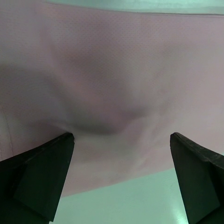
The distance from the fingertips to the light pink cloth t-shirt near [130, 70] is 0.05 m.
